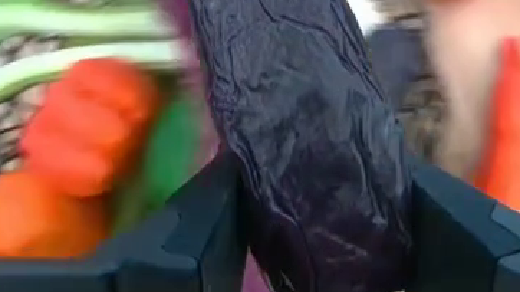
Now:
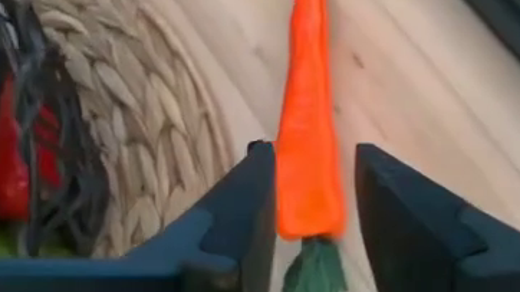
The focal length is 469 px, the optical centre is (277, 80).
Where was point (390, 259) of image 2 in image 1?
on the gripper
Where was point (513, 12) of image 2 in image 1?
out of view
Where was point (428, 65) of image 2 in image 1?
out of view
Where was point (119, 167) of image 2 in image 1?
hidden
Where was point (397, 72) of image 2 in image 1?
out of view
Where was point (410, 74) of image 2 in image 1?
out of view
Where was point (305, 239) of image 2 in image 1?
out of view
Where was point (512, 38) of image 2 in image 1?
out of view
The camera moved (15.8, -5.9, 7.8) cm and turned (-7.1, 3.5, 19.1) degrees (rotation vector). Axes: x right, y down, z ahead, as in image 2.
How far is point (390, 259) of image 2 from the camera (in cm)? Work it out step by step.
Match in image 1: it moves with the camera, so can't triangulate
Estimated depth: about 8.3 cm
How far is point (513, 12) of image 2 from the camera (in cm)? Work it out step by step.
Match in image 1: out of view, so can't triangulate
Estimated depth: about 24.3 cm
